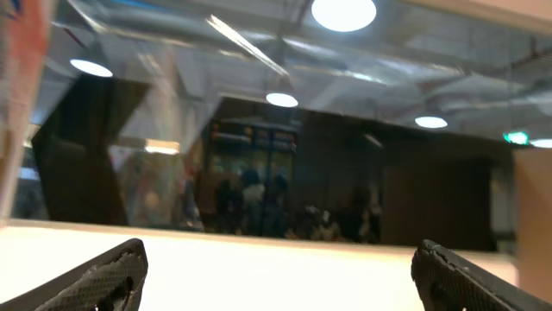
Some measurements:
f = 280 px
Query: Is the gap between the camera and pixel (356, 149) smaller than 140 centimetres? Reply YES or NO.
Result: YES.
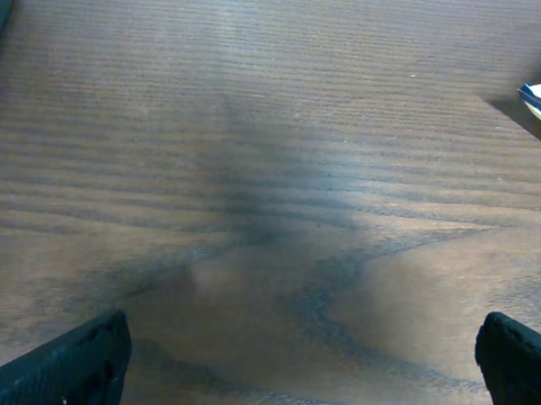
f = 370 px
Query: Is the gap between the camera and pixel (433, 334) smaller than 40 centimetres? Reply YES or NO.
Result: YES.
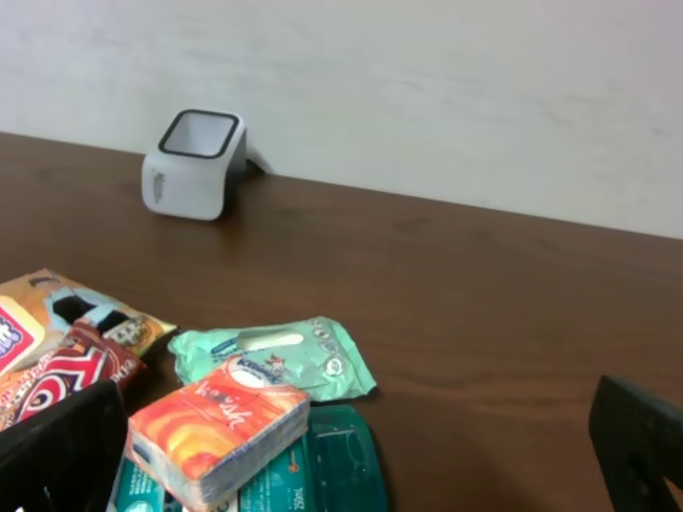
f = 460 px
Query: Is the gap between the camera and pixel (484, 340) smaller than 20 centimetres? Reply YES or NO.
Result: NO.
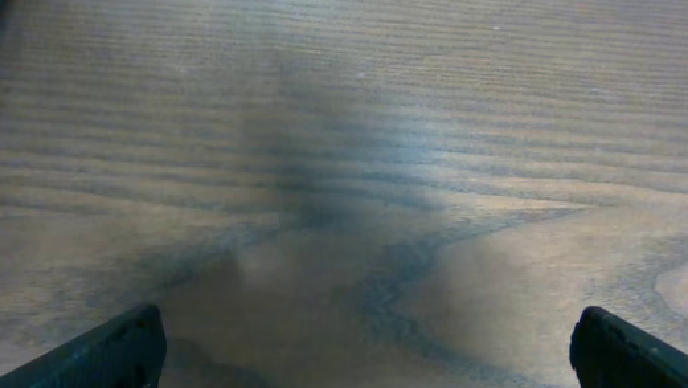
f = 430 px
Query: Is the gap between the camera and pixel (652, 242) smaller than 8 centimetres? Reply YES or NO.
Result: NO.
